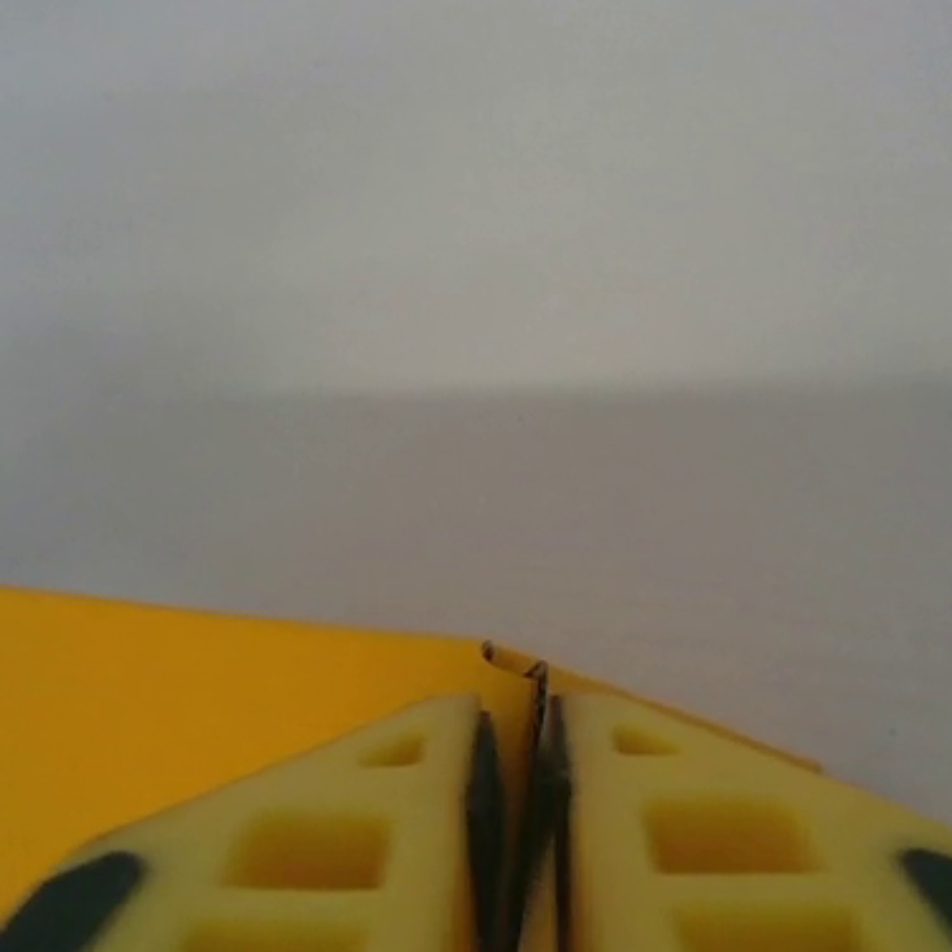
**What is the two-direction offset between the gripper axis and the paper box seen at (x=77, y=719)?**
Left 5.8 centimeters / down 2.4 centimeters.

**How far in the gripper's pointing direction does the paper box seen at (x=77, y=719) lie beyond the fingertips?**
2.7 centimeters.

